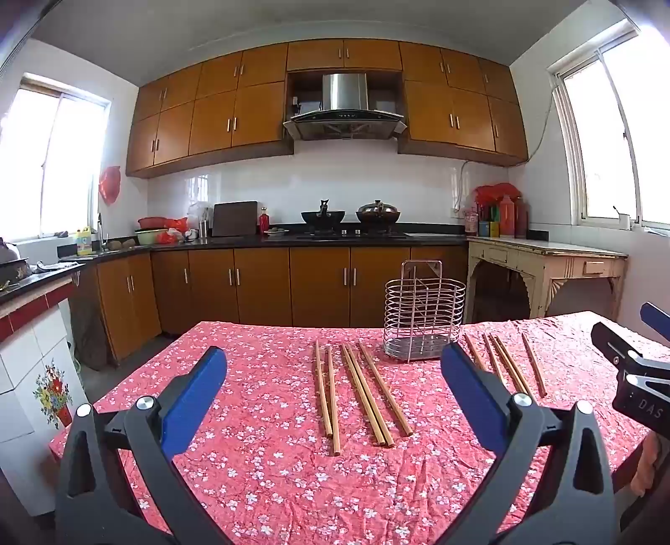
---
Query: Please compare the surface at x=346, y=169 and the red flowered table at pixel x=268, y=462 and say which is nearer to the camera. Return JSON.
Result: {"answer": "red flowered table at pixel x=268, y=462"}
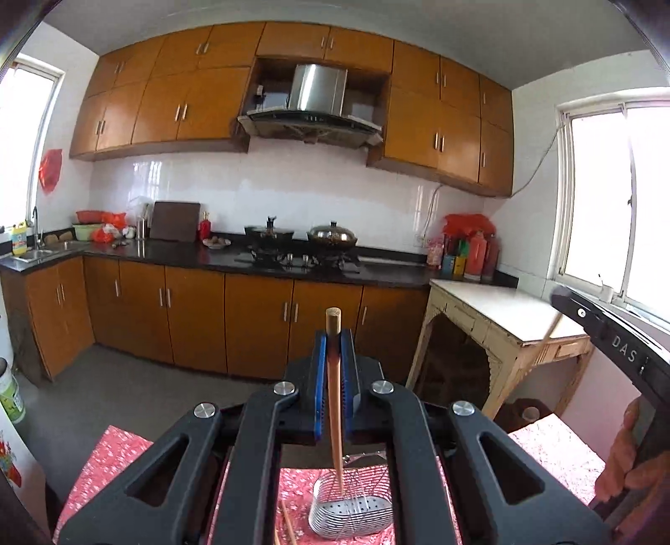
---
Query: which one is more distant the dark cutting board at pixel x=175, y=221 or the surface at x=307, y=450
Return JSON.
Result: {"answer": "dark cutting board at pixel x=175, y=221"}
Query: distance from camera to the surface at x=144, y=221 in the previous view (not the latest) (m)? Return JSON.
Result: {"answer_m": 1.79}
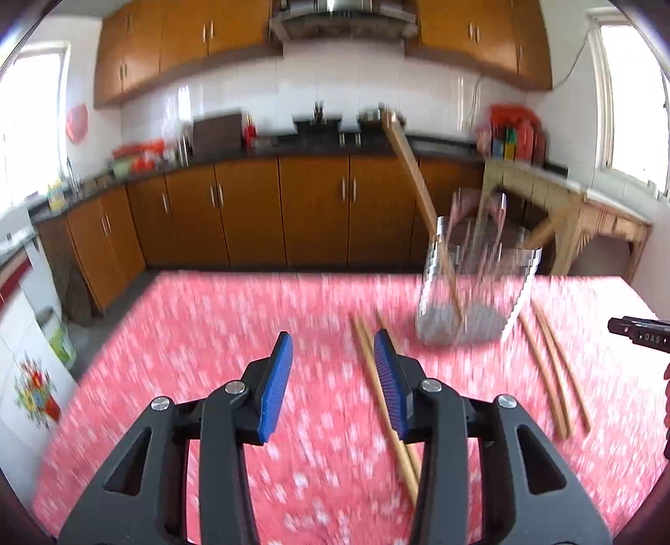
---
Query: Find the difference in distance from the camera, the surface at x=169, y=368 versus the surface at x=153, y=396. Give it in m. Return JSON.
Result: {"answer_m": 0.04}
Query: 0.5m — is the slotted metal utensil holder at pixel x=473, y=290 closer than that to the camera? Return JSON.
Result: {"answer": true}
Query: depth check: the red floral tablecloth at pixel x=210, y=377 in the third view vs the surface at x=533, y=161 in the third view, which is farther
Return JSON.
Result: {"answer": "surface at x=533, y=161 in the third view"}
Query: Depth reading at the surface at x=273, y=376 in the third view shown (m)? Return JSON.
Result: {"answer_m": 0.08}
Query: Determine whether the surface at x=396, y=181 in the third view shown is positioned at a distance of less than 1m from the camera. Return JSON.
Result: {"answer": false}
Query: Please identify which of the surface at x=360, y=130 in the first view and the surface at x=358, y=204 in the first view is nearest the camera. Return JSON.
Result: {"answer": "surface at x=360, y=130 in the first view"}
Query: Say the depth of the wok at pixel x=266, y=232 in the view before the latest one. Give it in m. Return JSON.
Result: {"answer_m": 1.39}
